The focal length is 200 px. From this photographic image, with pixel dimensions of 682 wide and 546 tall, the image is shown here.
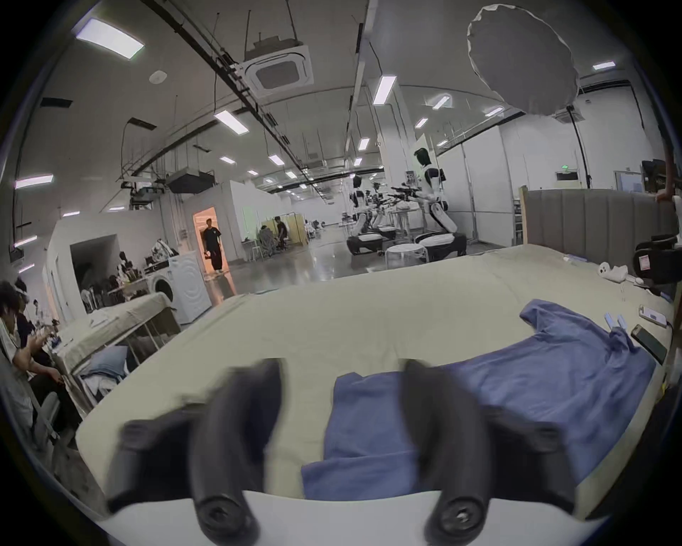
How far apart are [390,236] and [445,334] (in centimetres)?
480.6

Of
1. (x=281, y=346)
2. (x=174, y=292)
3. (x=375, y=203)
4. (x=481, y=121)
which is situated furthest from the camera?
(x=481, y=121)

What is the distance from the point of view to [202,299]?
2.325 meters

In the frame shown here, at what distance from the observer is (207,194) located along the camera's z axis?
6.102 meters

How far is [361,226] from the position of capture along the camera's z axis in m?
4.023

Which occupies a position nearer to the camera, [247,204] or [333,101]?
[333,101]

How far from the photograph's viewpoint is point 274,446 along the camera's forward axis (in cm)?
22.8

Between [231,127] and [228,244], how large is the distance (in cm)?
438.5

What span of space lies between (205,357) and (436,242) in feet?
8.539

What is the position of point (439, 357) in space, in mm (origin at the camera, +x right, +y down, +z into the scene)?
(203, 172, 364)

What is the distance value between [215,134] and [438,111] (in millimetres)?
8683

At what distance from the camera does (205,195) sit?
20.019ft

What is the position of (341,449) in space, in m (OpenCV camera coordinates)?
(0.000, 0.248, 0.215)

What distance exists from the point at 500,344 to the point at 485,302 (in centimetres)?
21.8

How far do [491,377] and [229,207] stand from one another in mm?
7833

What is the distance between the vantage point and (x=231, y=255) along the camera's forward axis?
22.312 feet

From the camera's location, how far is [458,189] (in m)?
3.272

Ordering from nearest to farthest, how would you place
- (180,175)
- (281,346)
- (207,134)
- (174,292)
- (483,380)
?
1. (483,380)
2. (281,346)
3. (174,292)
4. (180,175)
5. (207,134)

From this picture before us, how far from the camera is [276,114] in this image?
217.56 inches

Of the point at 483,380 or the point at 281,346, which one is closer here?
the point at 483,380

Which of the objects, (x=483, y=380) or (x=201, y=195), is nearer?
(x=483, y=380)

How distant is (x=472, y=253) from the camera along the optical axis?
2.581 metres

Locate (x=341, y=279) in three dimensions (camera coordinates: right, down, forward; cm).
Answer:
(-0.1, 3.1, 106.9)
